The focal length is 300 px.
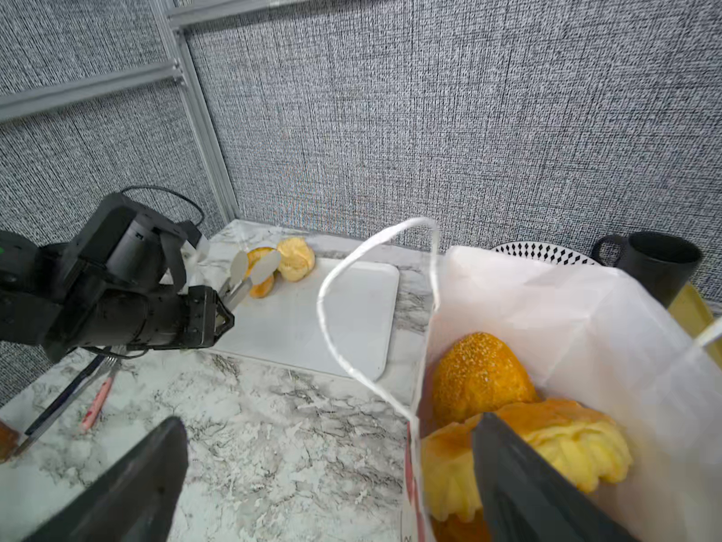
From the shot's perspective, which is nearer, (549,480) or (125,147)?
(549,480)

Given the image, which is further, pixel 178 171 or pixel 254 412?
pixel 178 171

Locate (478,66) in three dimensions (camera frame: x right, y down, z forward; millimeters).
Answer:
(191, -319, 523)

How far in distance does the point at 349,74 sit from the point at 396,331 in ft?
1.567

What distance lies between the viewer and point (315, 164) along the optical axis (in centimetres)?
74.6

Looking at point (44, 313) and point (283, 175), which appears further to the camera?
point (283, 175)

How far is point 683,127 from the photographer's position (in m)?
0.489

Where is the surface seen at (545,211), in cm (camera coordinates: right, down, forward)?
(34.8, -10.8, 62.3)

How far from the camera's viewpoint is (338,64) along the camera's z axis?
1.955 feet

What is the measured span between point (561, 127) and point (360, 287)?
0.435 m

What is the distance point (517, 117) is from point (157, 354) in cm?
76.8

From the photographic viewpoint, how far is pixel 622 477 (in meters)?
0.206

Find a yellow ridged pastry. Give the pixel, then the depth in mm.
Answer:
[575, 446], 205 mm

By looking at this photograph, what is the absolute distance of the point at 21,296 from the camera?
0.188 m

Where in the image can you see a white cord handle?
[321,312]

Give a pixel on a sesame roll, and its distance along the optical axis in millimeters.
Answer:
[478, 376], 281 millimeters

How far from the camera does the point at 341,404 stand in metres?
0.456

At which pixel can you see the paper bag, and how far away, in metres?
[608,338], 0.237 metres

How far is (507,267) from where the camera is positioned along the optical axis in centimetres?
25.5

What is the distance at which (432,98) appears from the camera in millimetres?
576

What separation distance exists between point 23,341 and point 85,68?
621 millimetres
